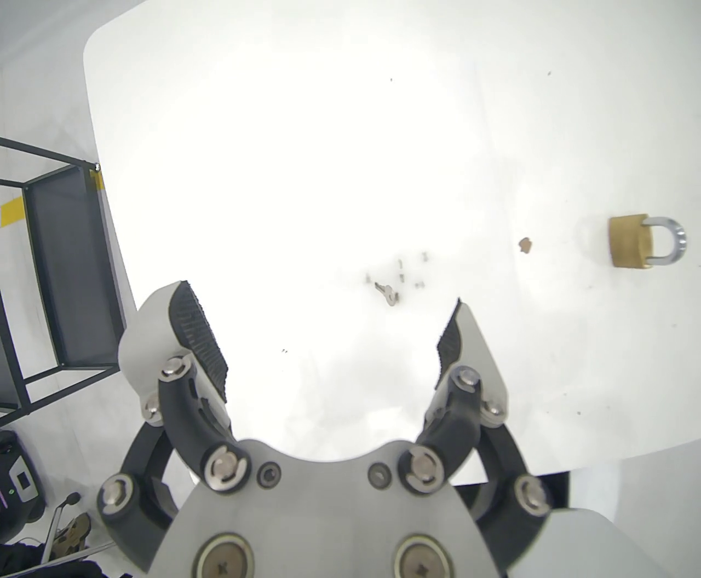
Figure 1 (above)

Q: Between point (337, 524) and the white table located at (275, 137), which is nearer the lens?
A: point (337, 524)
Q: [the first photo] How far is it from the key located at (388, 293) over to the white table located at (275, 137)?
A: 0.186 m
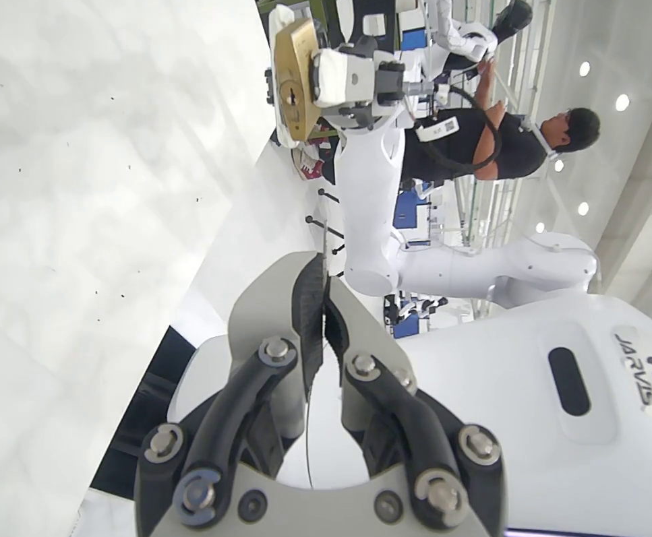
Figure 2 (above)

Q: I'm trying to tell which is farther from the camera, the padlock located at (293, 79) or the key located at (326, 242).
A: the key
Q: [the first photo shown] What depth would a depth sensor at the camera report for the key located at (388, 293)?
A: 0.255 m
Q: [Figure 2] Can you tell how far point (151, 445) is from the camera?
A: 0.071 m
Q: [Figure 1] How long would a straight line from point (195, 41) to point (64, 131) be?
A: 1.435 m
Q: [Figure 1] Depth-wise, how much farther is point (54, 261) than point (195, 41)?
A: 0.729 m
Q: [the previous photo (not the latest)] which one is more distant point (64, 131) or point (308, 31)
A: point (64, 131)
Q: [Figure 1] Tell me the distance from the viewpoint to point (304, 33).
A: 0.232 m
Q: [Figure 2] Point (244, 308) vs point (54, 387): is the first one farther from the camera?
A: no
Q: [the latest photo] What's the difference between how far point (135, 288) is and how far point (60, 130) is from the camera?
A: 0.066 m
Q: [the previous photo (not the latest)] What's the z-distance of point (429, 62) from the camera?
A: 0.221 m
